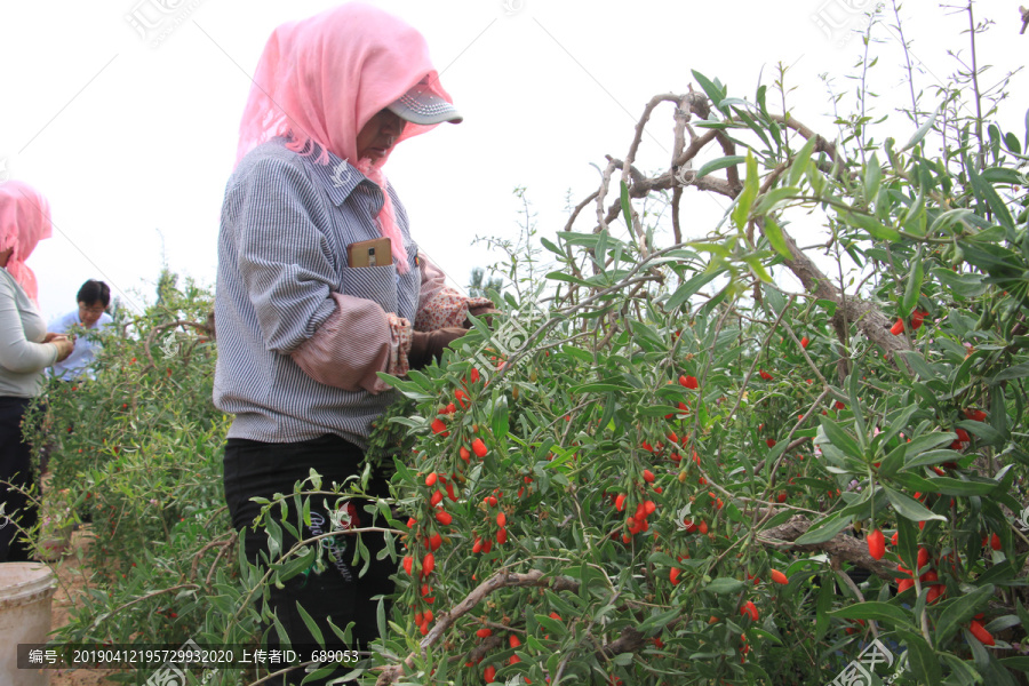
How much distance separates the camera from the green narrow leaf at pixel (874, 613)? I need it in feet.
Roughly 3.3 ft from the viewpoint.
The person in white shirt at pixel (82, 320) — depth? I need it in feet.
The person in white shirt at pixel (82, 320) sits about 15.0 ft away.
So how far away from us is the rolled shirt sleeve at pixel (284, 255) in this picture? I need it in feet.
About 6.0 ft.
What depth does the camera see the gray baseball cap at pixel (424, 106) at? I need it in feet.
6.6 ft, roughly.
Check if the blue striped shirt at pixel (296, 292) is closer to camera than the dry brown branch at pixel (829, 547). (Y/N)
N
